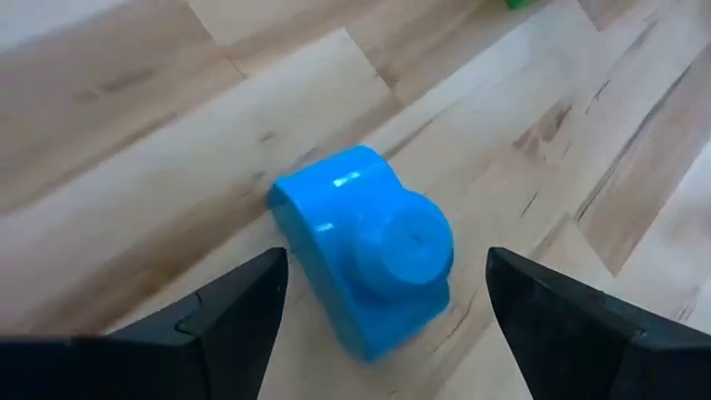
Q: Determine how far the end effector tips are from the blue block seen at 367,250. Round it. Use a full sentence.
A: The straight-line distance between the gripper tips and the blue block seen at 367,250 is 3 centimetres.
